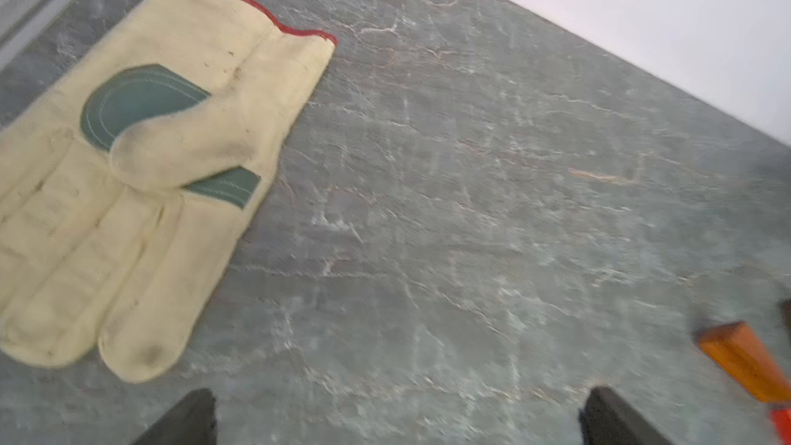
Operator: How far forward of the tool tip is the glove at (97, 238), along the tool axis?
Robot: About 11.2 cm, forward only.
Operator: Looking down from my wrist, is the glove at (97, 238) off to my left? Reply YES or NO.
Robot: YES
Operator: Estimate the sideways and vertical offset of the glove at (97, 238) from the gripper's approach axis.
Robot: Move 15.1 cm left and 3.2 cm down.
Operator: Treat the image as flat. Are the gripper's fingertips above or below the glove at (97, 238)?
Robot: The gripper's fingertips appear below the glove at (97, 238) in the image.
